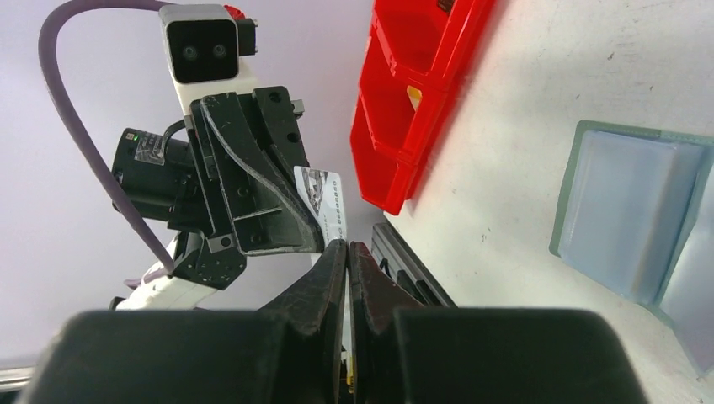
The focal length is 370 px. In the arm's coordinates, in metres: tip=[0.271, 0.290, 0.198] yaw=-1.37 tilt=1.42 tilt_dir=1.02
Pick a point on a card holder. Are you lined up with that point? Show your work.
Card holder: pixel (633, 227)
Going straight down, the gripper lands at: (705, 227)
Error right in the picture ≈ -0.027 m
Error up in the picture ≈ -0.005 m
Picture right, in the arm's axes = (cos(yaw), sin(yaw)) = (cos(-1.37), sin(-1.37)) = (0.199, -0.980)
Picture up, in the arm's axes = (-sin(yaw), cos(yaw)) = (0.980, 0.199)
Move = error right × picture right + error up × picture up = -0.027 × (0.199, -0.980) + (-0.005) × (0.980, 0.199) = (-0.010, 0.025) m
New position = tip + move = (0.271, 0.290) + (-0.010, 0.025) = (0.261, 0.315) m
Distance to move = √((-0.010)² + 0.025²) = 0.027 m
Lined up (within 0.02 m)? 0.027 ≥ 0.02, so no
